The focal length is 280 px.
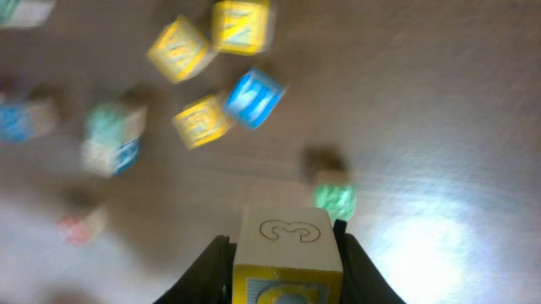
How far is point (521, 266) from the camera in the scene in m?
0.249

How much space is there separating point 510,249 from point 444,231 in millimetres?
58

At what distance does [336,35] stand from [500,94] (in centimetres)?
12.7

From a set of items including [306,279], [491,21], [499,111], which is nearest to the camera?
[306,279]

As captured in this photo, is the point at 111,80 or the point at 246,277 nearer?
the point at 246,277

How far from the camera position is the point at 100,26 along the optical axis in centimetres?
23.8

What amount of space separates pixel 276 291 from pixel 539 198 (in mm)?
262

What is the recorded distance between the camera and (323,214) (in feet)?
0.321

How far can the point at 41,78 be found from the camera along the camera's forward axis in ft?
0.892

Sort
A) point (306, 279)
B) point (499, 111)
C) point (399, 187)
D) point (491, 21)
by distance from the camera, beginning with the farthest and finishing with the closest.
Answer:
point (399, 187) → point (499, 111) → point (491, 21) → point (306, 279)

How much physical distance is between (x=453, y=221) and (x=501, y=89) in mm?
118

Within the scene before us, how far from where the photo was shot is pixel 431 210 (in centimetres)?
24.4

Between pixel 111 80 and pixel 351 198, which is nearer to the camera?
pixel 351 198

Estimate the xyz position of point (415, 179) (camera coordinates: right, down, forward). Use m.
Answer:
(0.127, 0.025, 0.236)

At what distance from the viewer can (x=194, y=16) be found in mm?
219

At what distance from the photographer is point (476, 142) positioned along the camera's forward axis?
21.3 cm

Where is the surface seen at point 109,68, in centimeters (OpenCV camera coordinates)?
(-14.7, -7.6, 25.2)

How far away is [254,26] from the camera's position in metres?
0.183

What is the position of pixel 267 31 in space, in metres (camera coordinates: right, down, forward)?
(0.000, -0.092, 0.211)

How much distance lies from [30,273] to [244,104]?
464mm

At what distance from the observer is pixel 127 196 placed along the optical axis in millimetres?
312

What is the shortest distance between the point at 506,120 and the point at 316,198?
0.154m
